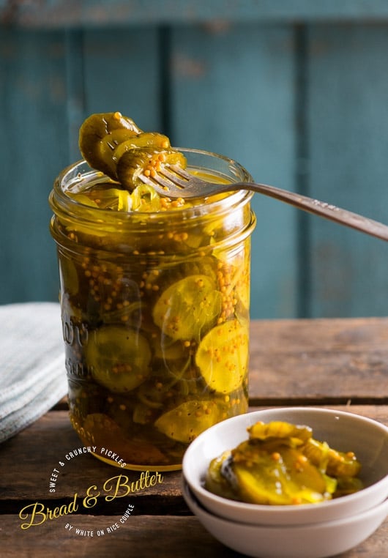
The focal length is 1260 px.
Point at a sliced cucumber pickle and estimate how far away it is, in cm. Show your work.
Position in the image: (224, 356)
Edge pixels: (219, 391), (230, 321)
Apparent size = √((230 - 219)² + (391 - 321)²) = 71 px
True size ≈ 3.0 cm
Distance = focal length · true size / apparent size = 1260 · 3.0 / 71 = 53.2 cm
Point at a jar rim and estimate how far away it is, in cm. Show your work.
Position in the image: (150, 216)
Edge pixels: (49, 200), (251, 181)
Apparent size = √((251 - 49)² + (200 - 181)²) = 203 px
True size ≈ 8.4 cm
Distance = focal length · true size / apparent size = 1260 · 8.4 / 203 = 52.1 cm
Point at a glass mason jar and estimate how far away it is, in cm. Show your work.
Position in the image: (153, 316)
Edge pixels: (144, 468), (181, 149)
Apparent size = √((181 - 144)² + (468 - 149)²) = 321 px
True size ≈ 13.3 cm
Distance = focal length · true size / apparent size = 1260 · 13.3 / 321 = 52.2 cm
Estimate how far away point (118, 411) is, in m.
0.528
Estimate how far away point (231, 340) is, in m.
0.534
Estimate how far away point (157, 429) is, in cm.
52.7
